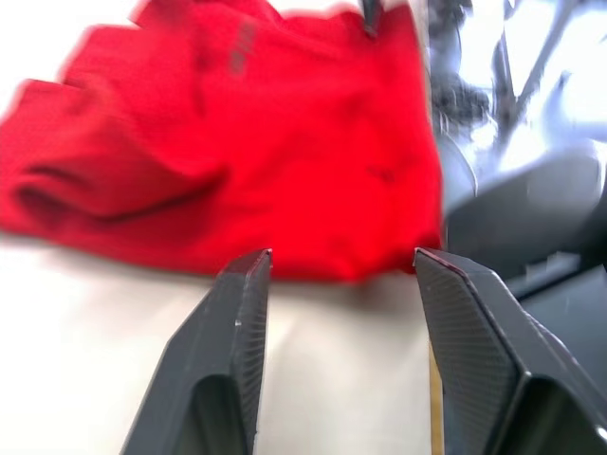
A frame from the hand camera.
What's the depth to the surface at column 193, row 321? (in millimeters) 67 mm.
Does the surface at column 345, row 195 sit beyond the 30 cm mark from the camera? No.
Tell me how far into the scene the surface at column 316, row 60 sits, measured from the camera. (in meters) I'd say 0.196 m.
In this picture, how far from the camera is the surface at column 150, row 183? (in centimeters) About 13.0 cm from the camera.
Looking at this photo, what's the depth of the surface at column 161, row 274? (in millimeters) Estimated at 137 mm.
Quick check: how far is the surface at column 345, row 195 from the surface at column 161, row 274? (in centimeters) roughly 7.5 cm
